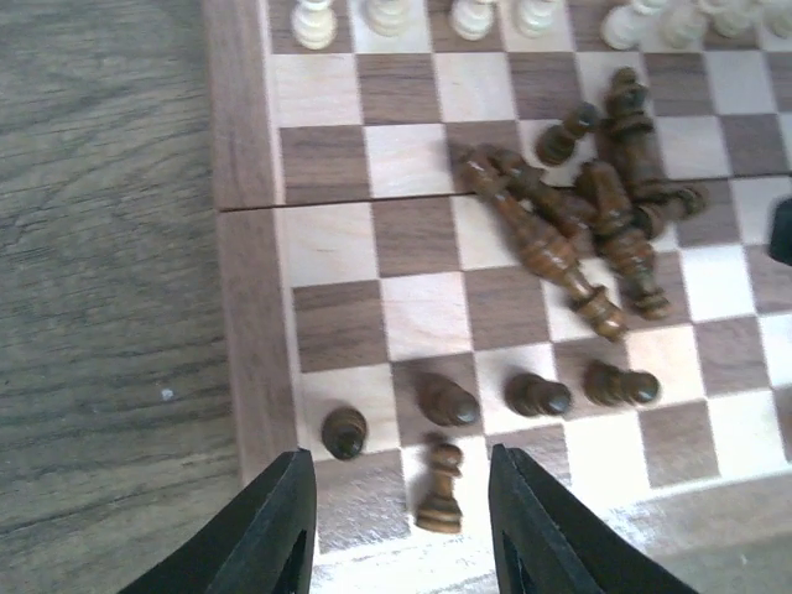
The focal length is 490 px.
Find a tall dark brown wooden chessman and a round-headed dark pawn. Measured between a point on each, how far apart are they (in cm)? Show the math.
Tall dark brown wooden chessman: at (438, 514), depth ≈ 15.4 cm
Round-headed dark pawn: at (532, 396), depth ≈ 15.5 cm
Offset across the image ≈ 4.8 cm
Depth offset = 15.5 - 15.4 = 0.1 cm
Straight-line distance = √(offset across the image² + depth offset²) = √(4.8² + 0.1²) = 4.8 cm
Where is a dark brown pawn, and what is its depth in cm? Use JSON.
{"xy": [344, 430], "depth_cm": 14.1}
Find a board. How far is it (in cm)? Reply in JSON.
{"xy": [373, 277], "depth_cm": 17.3}
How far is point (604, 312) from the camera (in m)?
0.172
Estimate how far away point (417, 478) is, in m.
0.167
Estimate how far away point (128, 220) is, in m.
0.186
